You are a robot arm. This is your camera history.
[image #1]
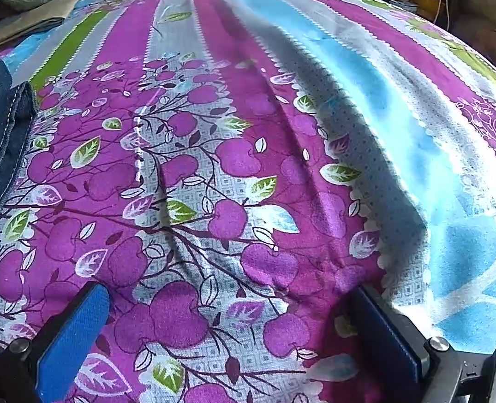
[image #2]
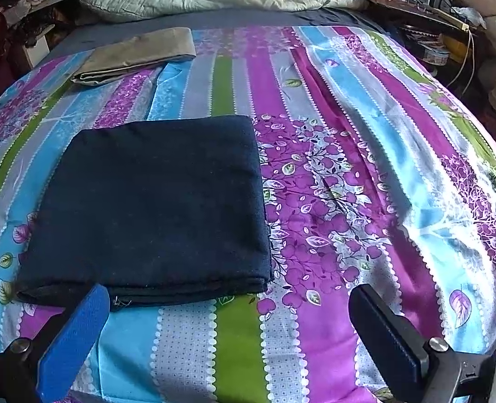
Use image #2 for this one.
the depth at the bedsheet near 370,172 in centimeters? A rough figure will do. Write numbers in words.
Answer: Thirty-eight centimetres
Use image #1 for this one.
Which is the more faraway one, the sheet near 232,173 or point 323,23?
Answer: Point 323,23
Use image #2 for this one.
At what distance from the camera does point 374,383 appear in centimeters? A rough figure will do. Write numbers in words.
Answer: Twenty-two centimetres
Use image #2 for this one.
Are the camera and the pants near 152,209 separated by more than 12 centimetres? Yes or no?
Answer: Yes
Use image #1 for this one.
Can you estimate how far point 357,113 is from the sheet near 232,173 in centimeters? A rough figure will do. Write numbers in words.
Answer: Eight centimetres
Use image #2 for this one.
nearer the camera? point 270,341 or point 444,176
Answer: Point 270,341
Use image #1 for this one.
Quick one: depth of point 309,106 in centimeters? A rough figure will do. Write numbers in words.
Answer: Sixteen centimetres
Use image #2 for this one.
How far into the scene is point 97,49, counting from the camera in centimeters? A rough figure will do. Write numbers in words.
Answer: Seventy-one centimetres
